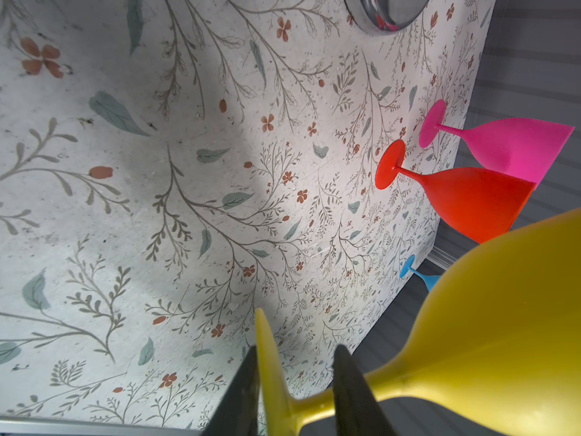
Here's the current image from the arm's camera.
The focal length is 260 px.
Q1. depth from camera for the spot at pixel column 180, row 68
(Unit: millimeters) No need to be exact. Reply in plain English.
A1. Depth: 154 millimeters.

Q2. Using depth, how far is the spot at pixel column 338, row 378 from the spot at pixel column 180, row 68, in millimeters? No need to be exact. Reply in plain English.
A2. My estimate is 171 millimeters.

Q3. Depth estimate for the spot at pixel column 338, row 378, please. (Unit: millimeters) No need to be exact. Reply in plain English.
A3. 79 millimeters or so.

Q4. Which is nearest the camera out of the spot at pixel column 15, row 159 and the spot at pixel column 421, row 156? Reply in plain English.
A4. It's the spot at pixel column 15, row 159.

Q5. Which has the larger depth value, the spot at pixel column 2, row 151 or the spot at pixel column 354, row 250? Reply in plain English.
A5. I'd go with the spot at pixel column 354, row 250.

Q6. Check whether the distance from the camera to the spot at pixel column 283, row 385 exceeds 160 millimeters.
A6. No.

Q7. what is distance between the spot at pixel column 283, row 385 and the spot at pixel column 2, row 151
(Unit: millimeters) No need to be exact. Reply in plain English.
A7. Roughly 160 millimeters in a straight line.

